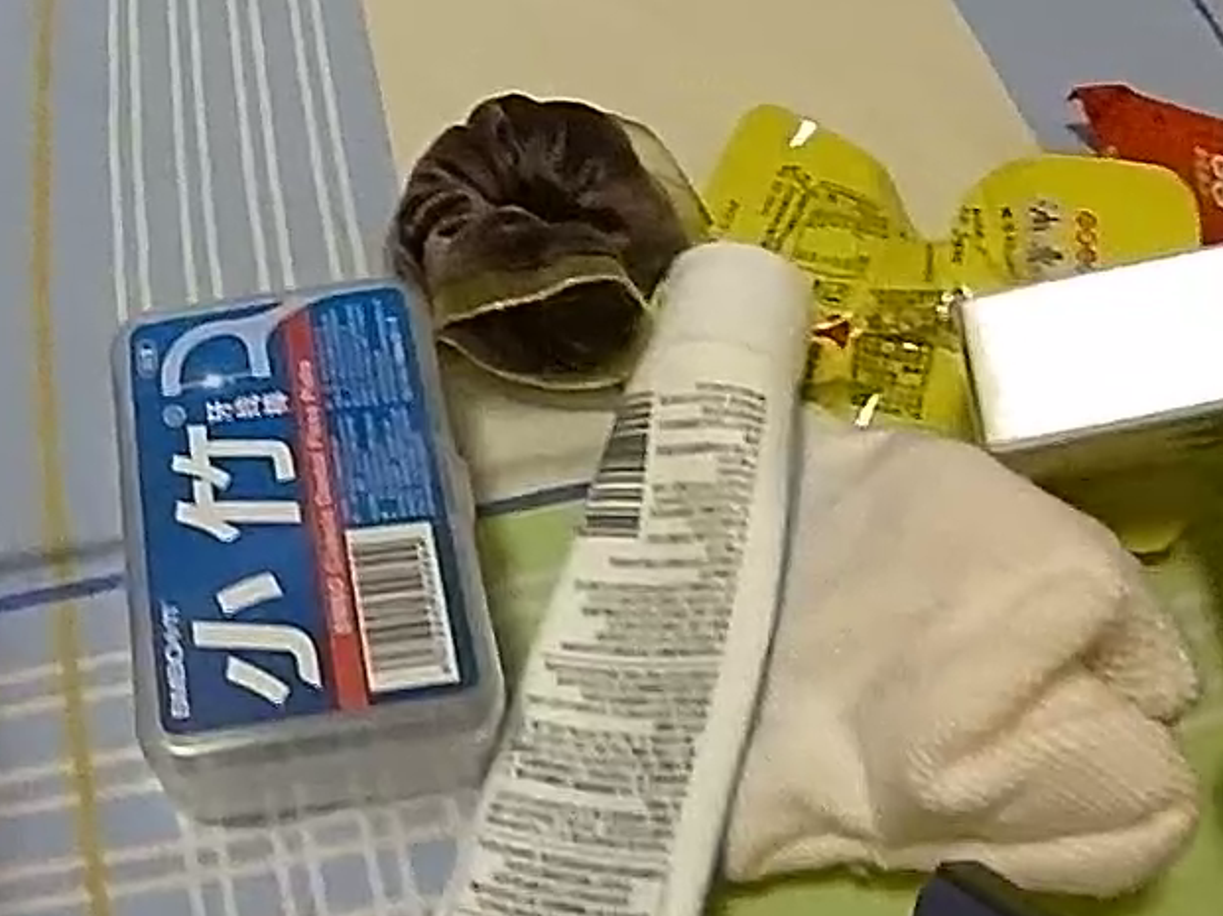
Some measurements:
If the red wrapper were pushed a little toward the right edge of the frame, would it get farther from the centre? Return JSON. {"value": "yes"}
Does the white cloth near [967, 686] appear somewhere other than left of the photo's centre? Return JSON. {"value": "yes"}
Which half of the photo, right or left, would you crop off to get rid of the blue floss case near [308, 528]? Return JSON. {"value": "left"}
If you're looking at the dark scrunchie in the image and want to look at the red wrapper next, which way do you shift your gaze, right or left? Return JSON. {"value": "right"}
